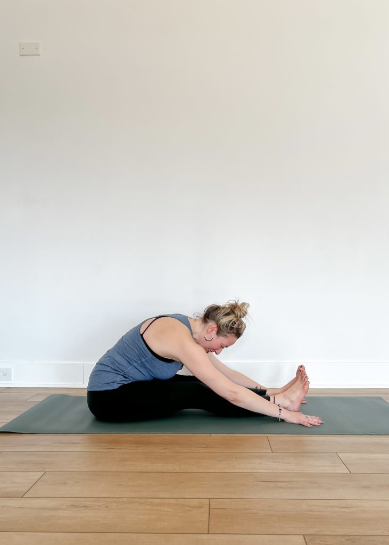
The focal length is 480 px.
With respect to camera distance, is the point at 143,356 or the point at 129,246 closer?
the point at 143,356

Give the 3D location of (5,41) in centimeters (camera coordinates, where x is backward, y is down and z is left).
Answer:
(-346, -166, 136)

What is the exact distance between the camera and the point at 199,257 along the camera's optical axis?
341cm

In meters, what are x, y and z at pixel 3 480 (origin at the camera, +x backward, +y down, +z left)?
(-1.79, 0.78, 0.71)

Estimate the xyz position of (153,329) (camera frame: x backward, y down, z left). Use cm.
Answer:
(-242, 28, 21)

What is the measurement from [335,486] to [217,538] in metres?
0.55

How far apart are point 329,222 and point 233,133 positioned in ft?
3.03

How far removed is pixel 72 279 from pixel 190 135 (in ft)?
4.33

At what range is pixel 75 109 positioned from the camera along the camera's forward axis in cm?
344

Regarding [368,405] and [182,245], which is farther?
[182,245]

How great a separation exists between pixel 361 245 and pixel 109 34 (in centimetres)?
233

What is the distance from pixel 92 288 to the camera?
3.44 m

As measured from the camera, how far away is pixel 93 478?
1.81 metres

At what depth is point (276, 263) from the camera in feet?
11.2

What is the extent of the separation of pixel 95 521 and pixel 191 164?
2.48 m

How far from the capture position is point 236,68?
3.40 meters

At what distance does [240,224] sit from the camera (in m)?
3.41

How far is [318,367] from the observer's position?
3.38 meters

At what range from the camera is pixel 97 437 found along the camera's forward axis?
230cm

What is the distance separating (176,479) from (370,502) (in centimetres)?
68
